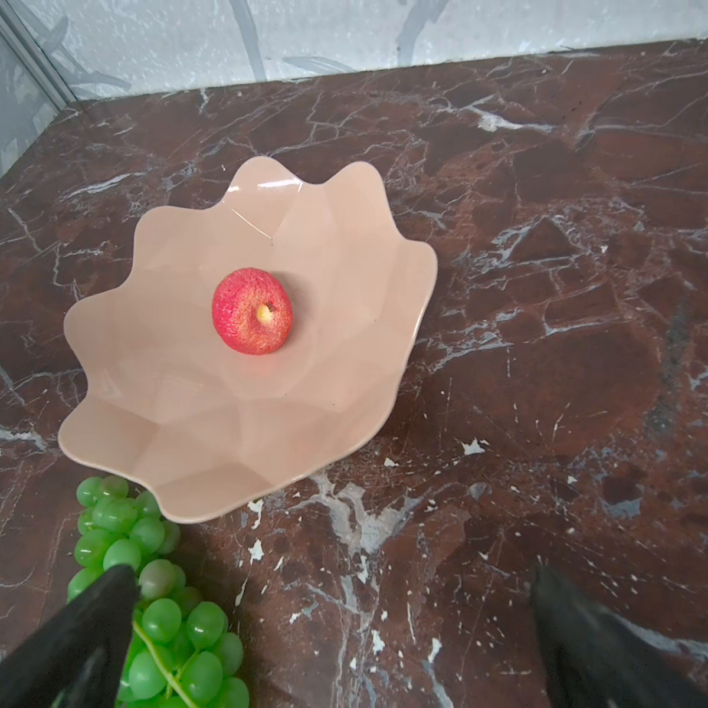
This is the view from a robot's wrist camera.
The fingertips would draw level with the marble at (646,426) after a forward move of 12 centimetres.
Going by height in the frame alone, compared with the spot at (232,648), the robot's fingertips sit higher.
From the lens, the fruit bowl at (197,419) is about 28 centimetres away.
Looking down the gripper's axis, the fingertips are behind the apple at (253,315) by 19 centimetres.
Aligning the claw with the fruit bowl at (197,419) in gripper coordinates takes 9 centimetres left and 7 centimetres down.
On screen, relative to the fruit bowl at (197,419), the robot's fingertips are lower.
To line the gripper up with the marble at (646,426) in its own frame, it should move 18 centimetres right and 4 centimetres down.
